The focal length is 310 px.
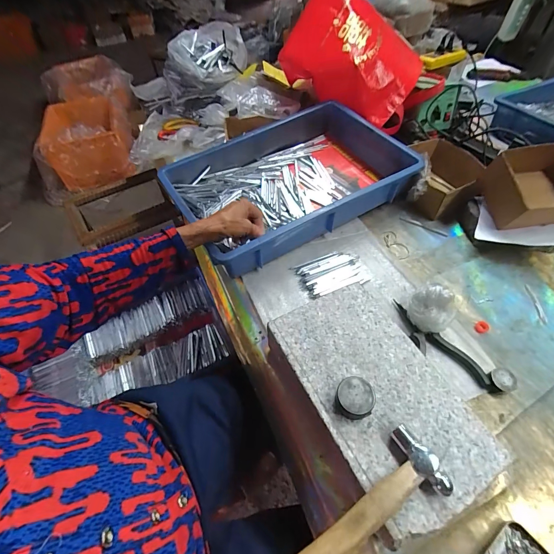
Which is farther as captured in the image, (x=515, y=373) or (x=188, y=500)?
(x=515, y=373)

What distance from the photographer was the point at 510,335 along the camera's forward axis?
458 mm

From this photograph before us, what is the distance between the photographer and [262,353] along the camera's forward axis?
46.7 cm

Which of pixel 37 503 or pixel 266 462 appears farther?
pixel 266 462

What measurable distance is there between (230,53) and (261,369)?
94.1 centimetres

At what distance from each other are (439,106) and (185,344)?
2.618 feet

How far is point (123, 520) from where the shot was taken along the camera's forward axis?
23.9 cm

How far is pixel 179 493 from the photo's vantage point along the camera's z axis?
1.086ft

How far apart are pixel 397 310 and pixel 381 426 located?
0.677 feet

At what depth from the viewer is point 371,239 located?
577mm

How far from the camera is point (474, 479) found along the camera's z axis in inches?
11.30

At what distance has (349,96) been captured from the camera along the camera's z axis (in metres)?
0.744

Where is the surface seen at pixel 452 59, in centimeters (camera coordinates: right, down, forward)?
(52.2, -64.6, 91.3)

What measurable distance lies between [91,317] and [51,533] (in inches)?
9.72

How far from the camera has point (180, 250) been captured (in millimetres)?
437

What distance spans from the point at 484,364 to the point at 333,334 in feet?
0.760

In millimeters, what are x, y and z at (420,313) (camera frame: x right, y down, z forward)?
(201, 51, 435)

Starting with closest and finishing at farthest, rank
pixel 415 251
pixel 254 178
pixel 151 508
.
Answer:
pixel 151 508, pixel 415 251, pixel 254 178

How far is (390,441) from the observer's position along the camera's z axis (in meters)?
0.306

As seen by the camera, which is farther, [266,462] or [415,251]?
[266,462]

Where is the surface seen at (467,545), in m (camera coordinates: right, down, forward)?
(0.193, 0.271, 0.318)

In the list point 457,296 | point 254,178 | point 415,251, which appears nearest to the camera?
point 457,296

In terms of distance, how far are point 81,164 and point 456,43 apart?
1740 mm
